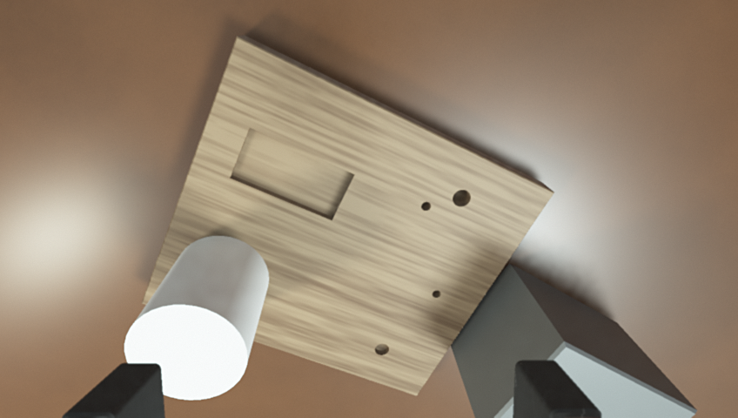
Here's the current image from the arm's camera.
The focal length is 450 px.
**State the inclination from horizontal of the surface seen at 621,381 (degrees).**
About 1°

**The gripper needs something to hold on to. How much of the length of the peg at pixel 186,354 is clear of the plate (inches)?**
About 2.0 inches

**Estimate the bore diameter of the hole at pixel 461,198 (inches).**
About 0.3 inches

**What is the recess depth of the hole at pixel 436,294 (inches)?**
About 0.2 inches

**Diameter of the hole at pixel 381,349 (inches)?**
About 0.3 inches

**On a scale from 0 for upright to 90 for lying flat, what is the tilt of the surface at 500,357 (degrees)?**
About 0°

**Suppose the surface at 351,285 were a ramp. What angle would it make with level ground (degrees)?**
About 0°

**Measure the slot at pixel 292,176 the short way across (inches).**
About 0.9 inches

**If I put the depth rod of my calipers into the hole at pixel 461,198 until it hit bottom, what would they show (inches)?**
About 0.3 inches

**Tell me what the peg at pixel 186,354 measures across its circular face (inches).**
About 1.6 inches

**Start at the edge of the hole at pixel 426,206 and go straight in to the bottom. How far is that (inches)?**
About 0.2 inches

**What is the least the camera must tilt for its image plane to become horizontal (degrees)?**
About 23°

